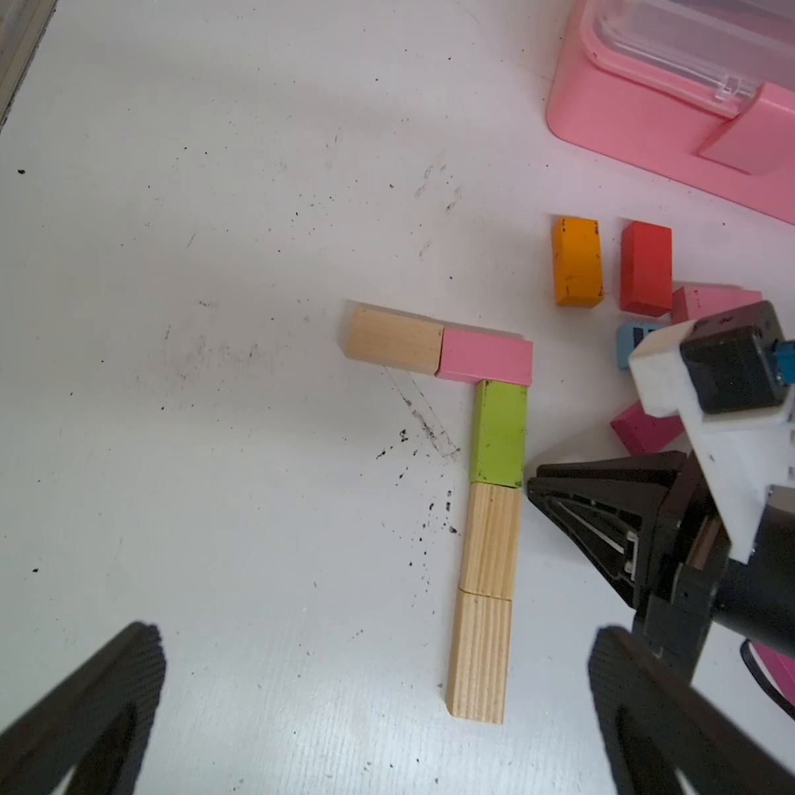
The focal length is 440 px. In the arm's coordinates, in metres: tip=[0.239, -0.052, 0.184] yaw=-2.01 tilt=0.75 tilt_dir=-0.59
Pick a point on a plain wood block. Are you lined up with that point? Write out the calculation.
Plain wood block: at (484, 617)
Spot straight below the gripper: (341, 570)
Offset right in the image ≈ 0.081 m
Offset up in the image ≈ -0.024 m
Image right, in the arm's axes = (cos(yaw), sin(yaw)) = (cos(-2.01), sin(-2.01)) = (-0.425, -0.905)
Image up, in the arm's axes = (-sin(yaw), cos(yaw)) = (0.905, -0.425)
Move = offset right × image right + offset up × image up = 0.081 × (-0.425, -0.905) + (-0.024) × (0.905, -0.425) = (-0.056, -0.063) m
Target = tip + move = (0.239, -0.052) + (-0.056, -0.063) = (0.183, -0.115) m
Distance to move = √((-0.056)² + (-0.063)²) = 0.084 m
Lined up (within 0.02 m)? 0.084 ≥ 0.02, so no
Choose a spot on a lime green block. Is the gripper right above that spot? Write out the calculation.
Lime green block: at (502, 399)
Spot straight below the gripper: (341, 570)
Offset right in the image ≈ 0.098 m
Offset up in the image ≈ 0.094 m
Image right, in the arm's axes = (cos(yaw), sin(yaw)) = (cos(-2.01), sin(-2.01)) = (-0.425, -0.905)
Image up, in the arm's axes = (-sin(yaw), cos(yaw)) = (0.905, -0.425)
Move = offset right × image right + offset up × image up = 0.098 × (-0.425, -0.905) + 0.094 × (0.905, -0.425) = (0.043, -0.129) m
Target = tip + move = (0.239, -0.052) + (0.043, -0.129) = (0.282, -0.181) m
Distance to move = √(0.043² + (-0.129)²) = 0.136 m
Lined up (within 0.02 m)? 0.136 ≥ 0.02, so no
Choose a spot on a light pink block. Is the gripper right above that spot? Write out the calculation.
Light pink block: at (480, 357)
Spot straight below the gripper: (341, 570)
Offset right in the image ≈ 0.086 m
Offset up in the image ≈ 0.119 m
Image right, in the arm's axes = (cos(yaw), sin(yaw)) = (cos(-2.01), sin(-2.01)) = (-0.425, -0.905)
Image up, in the arm's axes = (-sin(yaw), cos(yaw)) = (0.905, -0.425)
Move = offset right × image right + offset up × image up = 0.086 × (-0.425, -0.905) + 0.119 × (0.905, -0.425) = (0.071, -0.128) m
Target = tip + move = (0.239, -0.052) + (0.071, -0.128) = (0.310, -0.180) m
Distance to move = √(0.071² + (-0.128)²) = 0.146 m
Lined up (within 0.02 m)? 0.146 ≥ 0.02, so no
